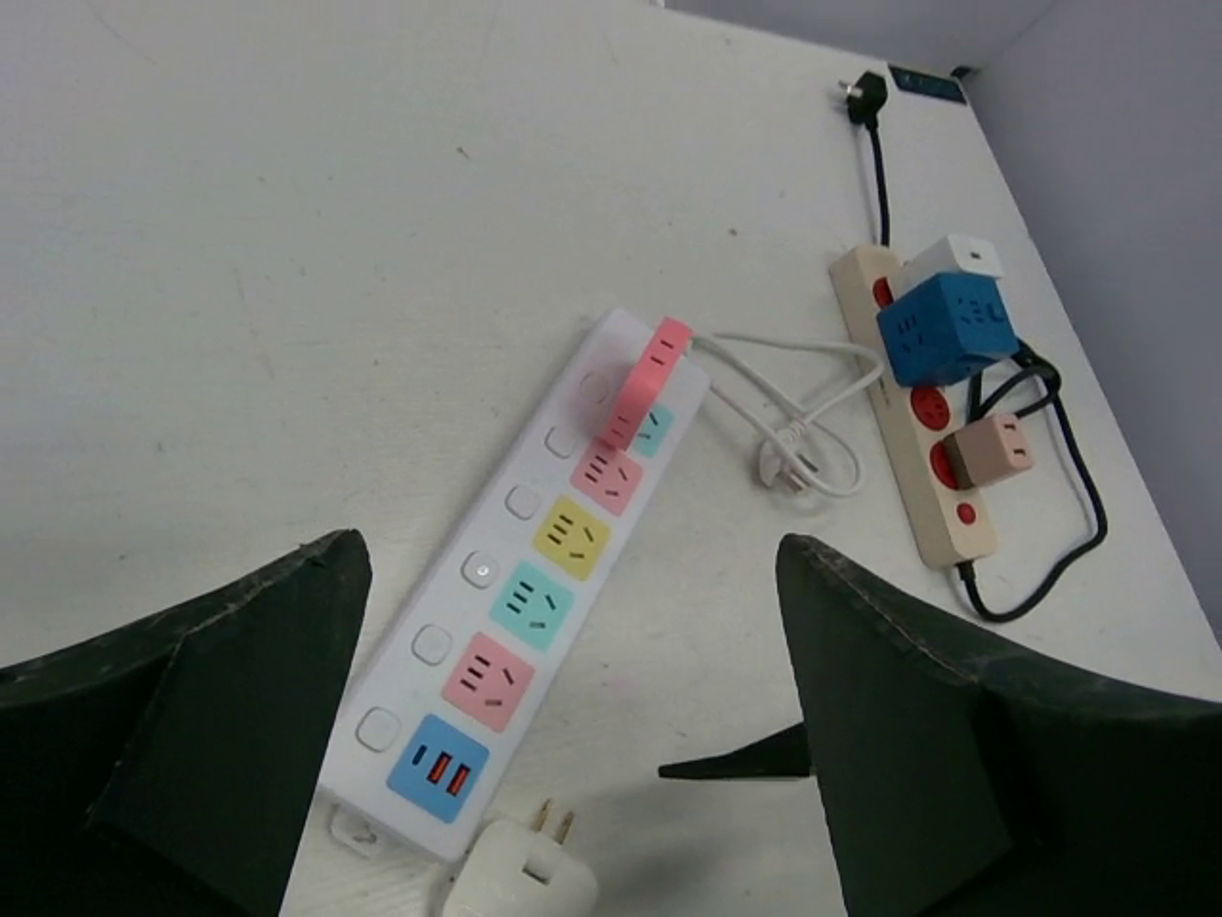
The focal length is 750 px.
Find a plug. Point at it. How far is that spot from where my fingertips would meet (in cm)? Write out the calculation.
Where the fingertips would meet: pixel (569, 550), depth ≈ 14.9 cm
Plug: pixel (867, 94), depth ≈ 66.1 cm
Ahead = object depth - fingertip depth = 66.1 - 14.9 = 51.2 cm
Right of the fingertips ≈ 24.6 cm
Down from the fingertips ≈ -34.7 cm
Total distance = sqrt(ahead^2 + right^2 + down^2) = sqrt(51.2^2 + 24.6^2 + (-34.7)^2) = 66.6 cm
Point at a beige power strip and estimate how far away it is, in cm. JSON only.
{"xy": [951, 530], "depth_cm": 50.9}
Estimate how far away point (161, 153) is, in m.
0.39
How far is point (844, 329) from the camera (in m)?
0.58
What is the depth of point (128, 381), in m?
0.35
